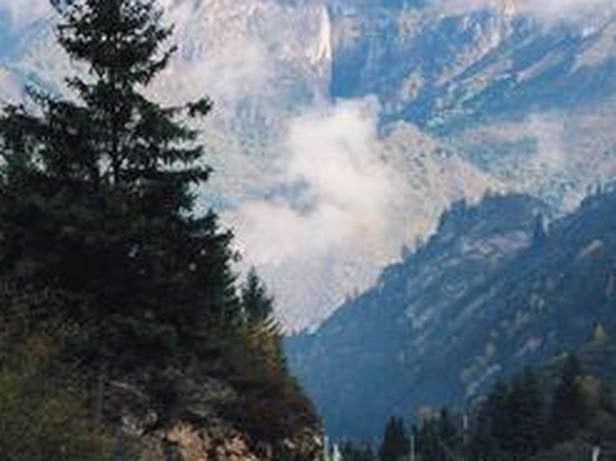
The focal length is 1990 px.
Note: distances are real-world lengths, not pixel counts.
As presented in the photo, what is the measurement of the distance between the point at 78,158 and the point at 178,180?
282 centimetres

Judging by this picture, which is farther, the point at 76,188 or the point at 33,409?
the point at 76,188

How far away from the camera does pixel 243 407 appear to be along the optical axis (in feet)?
235

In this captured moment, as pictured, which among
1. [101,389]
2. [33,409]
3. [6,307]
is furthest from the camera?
[101,389]

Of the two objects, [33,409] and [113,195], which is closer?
[33,409]

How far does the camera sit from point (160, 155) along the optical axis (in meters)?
51.8

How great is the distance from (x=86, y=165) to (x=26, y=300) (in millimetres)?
14877

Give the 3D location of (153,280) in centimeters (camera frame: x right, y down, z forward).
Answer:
(-392, 127, 5070)

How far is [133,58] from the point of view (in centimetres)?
5193

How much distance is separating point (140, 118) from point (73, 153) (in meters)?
1.98

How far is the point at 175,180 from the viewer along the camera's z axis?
5133 cm

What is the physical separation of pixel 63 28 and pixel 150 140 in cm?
376

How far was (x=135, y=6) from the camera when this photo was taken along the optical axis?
52.5 metres

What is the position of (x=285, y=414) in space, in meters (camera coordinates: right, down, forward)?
(-0.88, 7.21, 77.78)

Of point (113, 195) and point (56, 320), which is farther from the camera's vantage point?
point (113, 195)

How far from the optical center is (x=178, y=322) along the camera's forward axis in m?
51.0

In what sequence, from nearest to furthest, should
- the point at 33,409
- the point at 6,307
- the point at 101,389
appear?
the point at 33,409, the point at 6,307, the point at 101,389

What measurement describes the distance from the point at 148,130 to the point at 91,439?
2204 cm

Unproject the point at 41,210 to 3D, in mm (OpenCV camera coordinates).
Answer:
(-6626, -487, 49921)

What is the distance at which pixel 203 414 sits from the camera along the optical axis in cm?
6320

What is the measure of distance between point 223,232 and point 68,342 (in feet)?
19.3

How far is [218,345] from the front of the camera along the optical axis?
52.7 meters

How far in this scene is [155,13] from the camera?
52280mm
